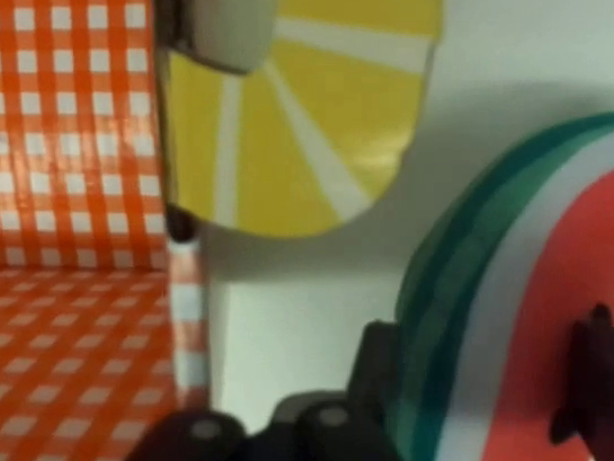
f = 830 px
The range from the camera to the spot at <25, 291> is 21.1 centimetres.
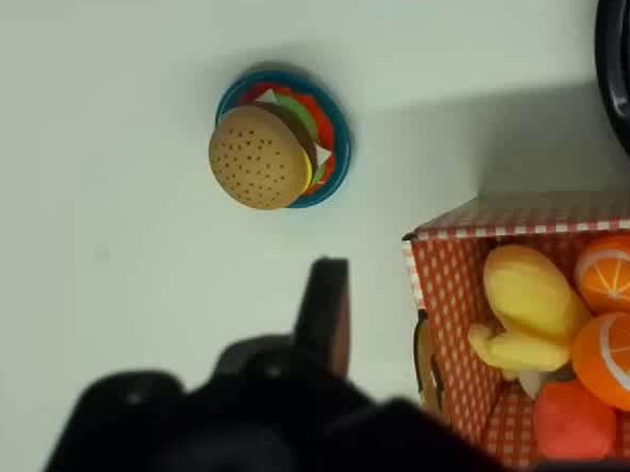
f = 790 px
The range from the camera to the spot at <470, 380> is 50.5 centimetres.
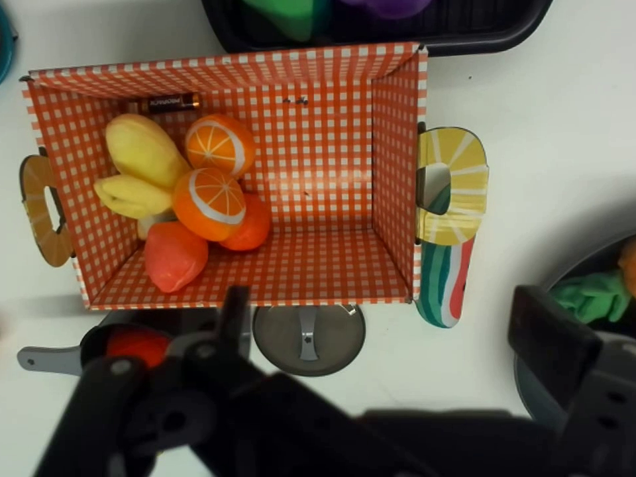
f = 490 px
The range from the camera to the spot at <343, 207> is 43.6 centimetres.
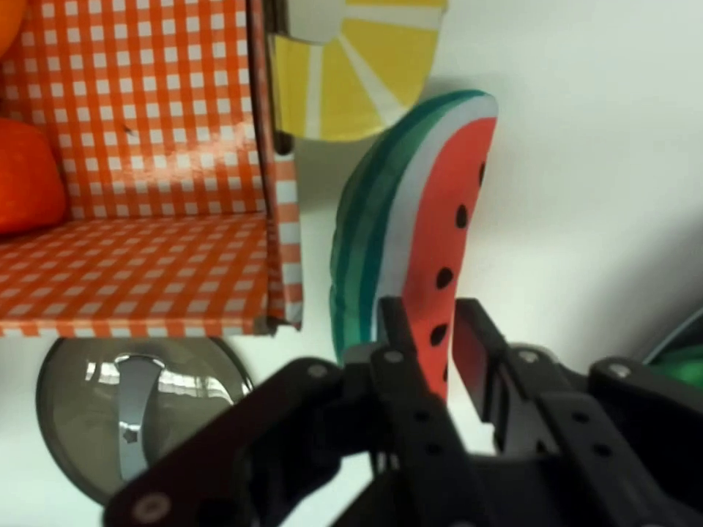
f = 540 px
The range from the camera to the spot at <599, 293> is 23.6 centimetres.
